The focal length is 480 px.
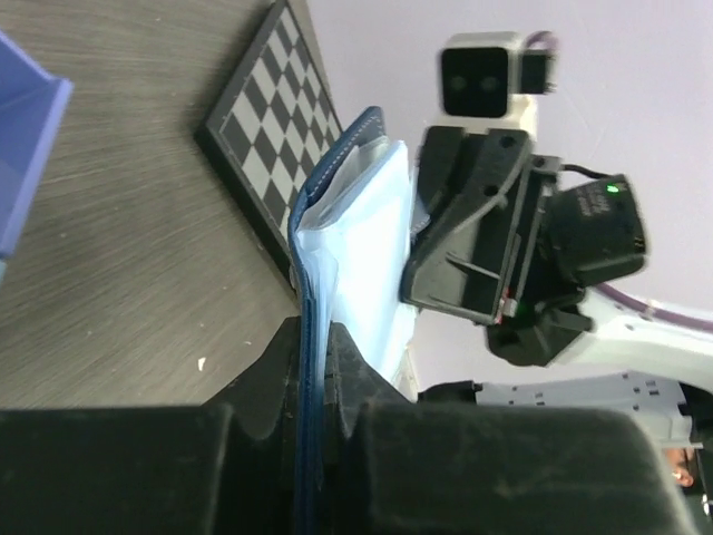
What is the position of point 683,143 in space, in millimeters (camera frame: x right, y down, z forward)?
(460, -176, 711)

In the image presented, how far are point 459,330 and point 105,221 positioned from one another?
2.319ft

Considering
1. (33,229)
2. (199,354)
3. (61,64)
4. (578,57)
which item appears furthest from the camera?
(578,57)

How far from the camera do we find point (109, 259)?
0.267m

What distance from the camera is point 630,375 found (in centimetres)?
50.4

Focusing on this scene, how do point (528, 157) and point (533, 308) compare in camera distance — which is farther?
point (533, 308)

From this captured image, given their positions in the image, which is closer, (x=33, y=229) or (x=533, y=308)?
(x=33, y=229)

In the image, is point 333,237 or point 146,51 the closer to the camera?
point 333,237

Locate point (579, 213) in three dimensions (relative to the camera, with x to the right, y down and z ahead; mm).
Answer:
(141, -34, 316)

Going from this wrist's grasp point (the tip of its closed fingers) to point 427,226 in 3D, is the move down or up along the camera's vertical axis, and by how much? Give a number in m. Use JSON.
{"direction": "up", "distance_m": 0.037}

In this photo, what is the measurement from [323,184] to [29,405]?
175 mm

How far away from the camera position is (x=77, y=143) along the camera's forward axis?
0.259 metres

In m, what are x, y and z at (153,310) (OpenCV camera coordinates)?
(-0.128, 0.027, 0.293)

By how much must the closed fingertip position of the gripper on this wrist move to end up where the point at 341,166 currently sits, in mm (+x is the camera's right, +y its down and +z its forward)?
(10, -51, 6)

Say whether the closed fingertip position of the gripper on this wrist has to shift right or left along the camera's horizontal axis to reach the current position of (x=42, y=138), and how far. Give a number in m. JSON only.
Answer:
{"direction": "left", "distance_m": 0.089}

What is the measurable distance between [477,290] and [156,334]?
19.3 centimetres

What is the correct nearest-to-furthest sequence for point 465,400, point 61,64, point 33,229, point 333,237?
point 333,237 < point 33,229 < point 61,64 < point 465,400

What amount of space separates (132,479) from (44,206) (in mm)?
251

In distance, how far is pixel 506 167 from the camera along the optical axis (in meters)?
0.246

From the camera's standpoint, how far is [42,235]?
0.748 ft

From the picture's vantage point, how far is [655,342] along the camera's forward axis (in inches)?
15.60

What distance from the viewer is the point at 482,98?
0.282 metres

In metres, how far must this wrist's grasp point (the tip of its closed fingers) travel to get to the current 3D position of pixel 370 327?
0.025

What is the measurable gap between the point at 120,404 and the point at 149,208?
125 mm

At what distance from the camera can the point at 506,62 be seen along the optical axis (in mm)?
265

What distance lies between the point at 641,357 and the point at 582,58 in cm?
47.5

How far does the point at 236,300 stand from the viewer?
389mm
